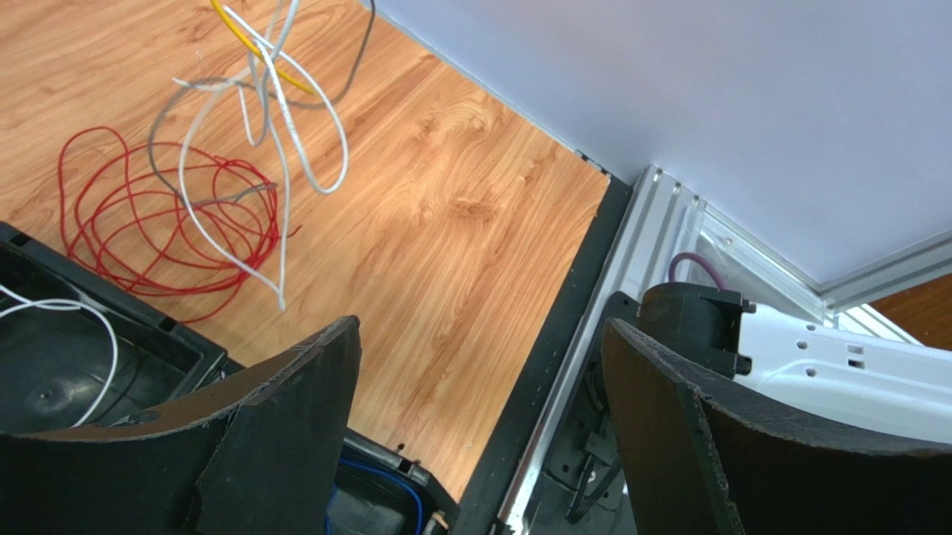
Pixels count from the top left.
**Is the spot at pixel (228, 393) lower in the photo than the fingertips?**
yes

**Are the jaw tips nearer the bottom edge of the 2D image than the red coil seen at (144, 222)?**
yes

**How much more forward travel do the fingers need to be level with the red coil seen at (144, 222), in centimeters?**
18cm

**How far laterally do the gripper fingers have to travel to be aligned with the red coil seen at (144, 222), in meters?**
left: 0.26m

